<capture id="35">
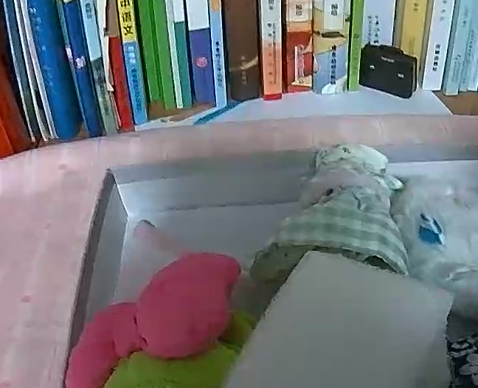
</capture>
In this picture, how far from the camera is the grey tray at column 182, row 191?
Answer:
28.6 centimetres
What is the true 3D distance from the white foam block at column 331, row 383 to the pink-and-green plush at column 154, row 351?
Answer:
5.7 centimetres
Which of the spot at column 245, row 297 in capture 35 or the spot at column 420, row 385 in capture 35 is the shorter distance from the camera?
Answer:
the spot at column 420, row 385 in capture 35
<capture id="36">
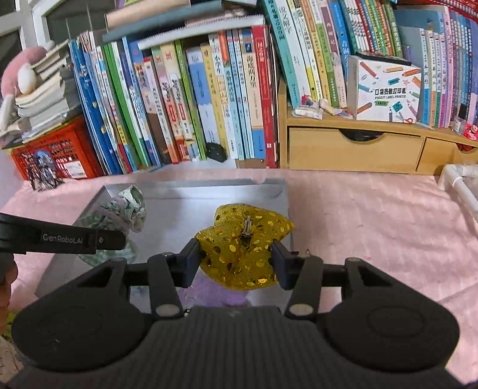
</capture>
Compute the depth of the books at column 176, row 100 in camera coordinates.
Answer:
35.6 centimetres
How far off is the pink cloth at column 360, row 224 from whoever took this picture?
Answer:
26.4 centimetres
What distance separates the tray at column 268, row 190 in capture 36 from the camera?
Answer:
31.0 centimetres
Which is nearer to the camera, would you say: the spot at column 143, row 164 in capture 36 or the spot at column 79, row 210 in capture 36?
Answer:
the spot at column 79, row 210 in capture 36
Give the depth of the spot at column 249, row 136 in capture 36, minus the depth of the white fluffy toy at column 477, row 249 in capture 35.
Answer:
20.0 centimetres
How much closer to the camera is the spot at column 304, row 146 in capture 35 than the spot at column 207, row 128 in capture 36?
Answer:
7.1 centimetres
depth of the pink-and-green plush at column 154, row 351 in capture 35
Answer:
15.9 centimetres
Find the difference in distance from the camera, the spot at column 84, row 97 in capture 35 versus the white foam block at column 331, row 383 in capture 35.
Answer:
21.7 centimetres
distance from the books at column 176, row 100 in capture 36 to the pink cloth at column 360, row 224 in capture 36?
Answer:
34.1 centimetres
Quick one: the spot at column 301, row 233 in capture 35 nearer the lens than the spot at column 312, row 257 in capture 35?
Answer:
nope
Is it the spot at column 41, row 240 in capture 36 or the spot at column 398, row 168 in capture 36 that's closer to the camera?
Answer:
the spot at column 41, row 240 in capture 36
